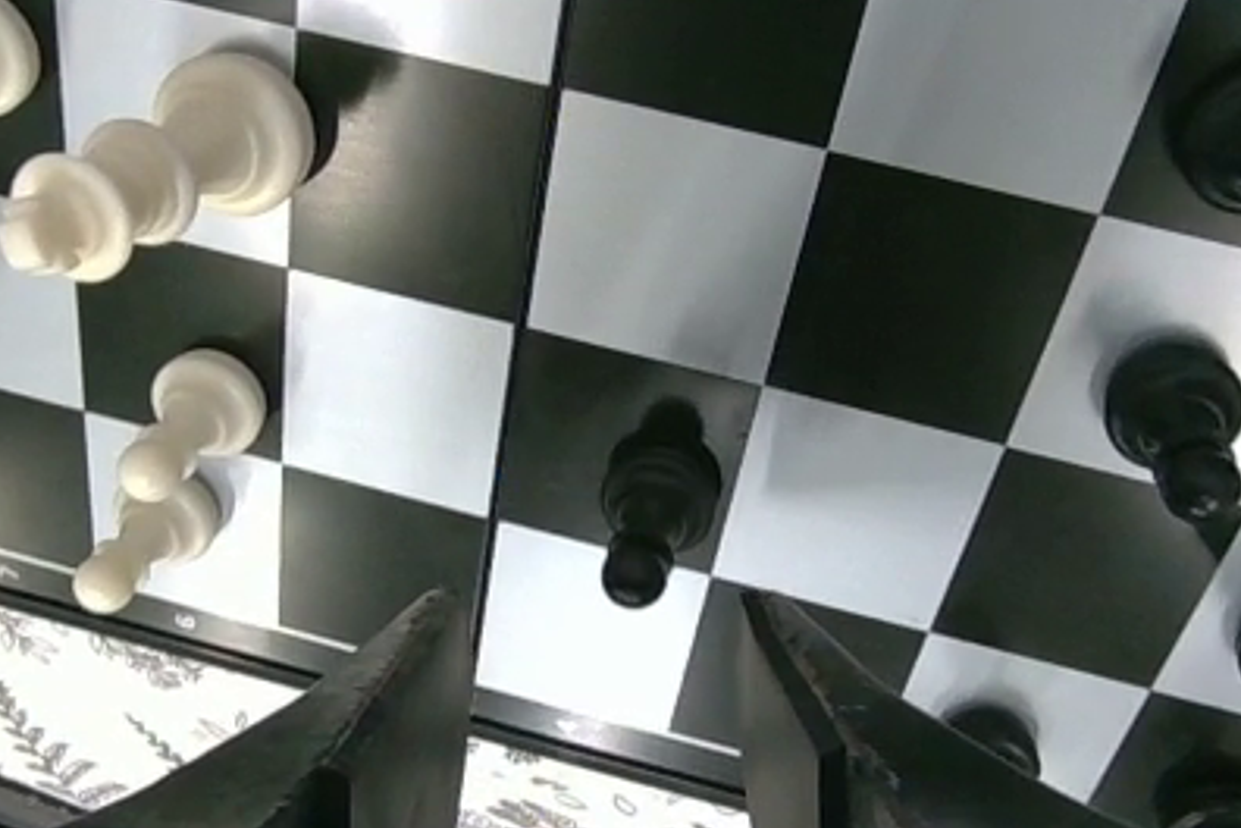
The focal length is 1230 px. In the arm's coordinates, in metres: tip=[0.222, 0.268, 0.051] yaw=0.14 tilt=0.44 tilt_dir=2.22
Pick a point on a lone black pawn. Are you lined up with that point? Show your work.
Lone black pawn: pixel (659, 503)
Spot straight below the gripper: (602, 606)
Offset right in the image ≈ 0.005 m
Offset up in the image ≈ 0.006 m
Image right, in the arm's axes = (cos(yaw), sin(yaw)) = (cos(0.14), sin(0.14)) = (0.990, 0.140)
Image up, in the arm's axes = (-sin(yaw), cos(yaw)) = (-0.140, 0.990)
Move = offset right × image right + offset up × image up = 0.005 × (0.990, 0.140) + 0.006 × (-0.140, 0.990) = (0.004, 0.007) m
Goal = tip + move = (0.222, 0.268) + (0.004, 0.007) = (0.226, 0.275) m
Distance to move = √(0.004² + 0.007²) = 0.008 m
Lined up (within 0.02 m)? 0.008 < 0.02, so yes
